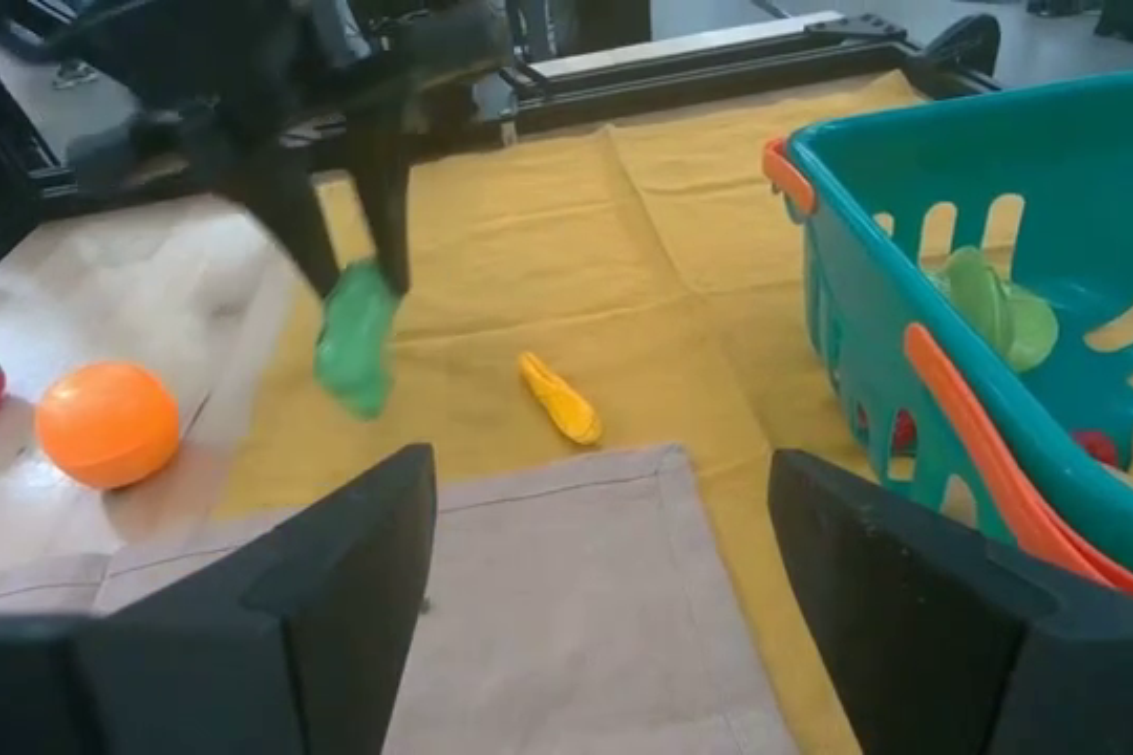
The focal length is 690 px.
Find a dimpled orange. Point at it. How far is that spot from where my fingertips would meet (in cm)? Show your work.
Where the fingertips would meet: at (610, 489), depth ≈ 10.9 cm
Dimpled orange: at (108, 412), depth ≈ 28.1 cm
Ahead = object depth − fingertip depth = 28.1 − 10.9 = 17.2 cm
Right of the fingertips ≈ -19.1 cm
Down from the fingertips ≈ -0.2 cm
Distance = √(ahead² + right² + down²) = √(17.2² + (-19.1)² + (-0.2)²) = 25.7 cm
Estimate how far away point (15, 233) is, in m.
0.538
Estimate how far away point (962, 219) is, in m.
0.287
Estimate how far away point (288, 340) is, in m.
0.368
